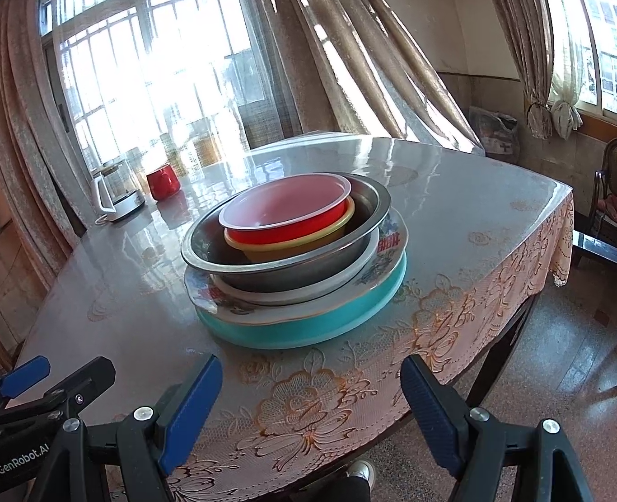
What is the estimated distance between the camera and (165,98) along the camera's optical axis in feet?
3.326

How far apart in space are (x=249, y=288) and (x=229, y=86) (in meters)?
1.244

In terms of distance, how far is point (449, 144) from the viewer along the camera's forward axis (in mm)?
1297

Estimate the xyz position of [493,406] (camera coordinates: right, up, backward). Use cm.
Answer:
(69.8, -55.8, -74.5)

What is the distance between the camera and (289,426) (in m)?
0.155

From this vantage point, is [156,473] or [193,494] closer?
[156,473]

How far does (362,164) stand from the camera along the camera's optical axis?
1.743 feet

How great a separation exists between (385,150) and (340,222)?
481 mm

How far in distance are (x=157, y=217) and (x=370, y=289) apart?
1.868 feet

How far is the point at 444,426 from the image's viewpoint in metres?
0.063

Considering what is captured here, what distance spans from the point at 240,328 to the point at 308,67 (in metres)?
1.233

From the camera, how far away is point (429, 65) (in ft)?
3.686

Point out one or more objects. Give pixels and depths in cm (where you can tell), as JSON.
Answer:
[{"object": "yellow bowl", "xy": [290, 247], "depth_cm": 19.5}, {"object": "red bowl", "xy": [285, 216]}, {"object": "teal plate", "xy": [316, 325], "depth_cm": 17.1}, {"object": "floral plate", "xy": [390, 244], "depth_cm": 21.2}, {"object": "steel bowl", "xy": [281, 271], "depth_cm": 17.6}]

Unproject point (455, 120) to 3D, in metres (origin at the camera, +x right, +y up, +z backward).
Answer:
(0.825, 0.762, -1.293)

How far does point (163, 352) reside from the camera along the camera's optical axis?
0.211m

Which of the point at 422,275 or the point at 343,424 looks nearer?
the point at 343,424

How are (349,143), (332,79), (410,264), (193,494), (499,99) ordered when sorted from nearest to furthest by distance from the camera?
(193,494), (410,264), (349,143), (332,79), (499,99)

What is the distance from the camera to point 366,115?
1077mm
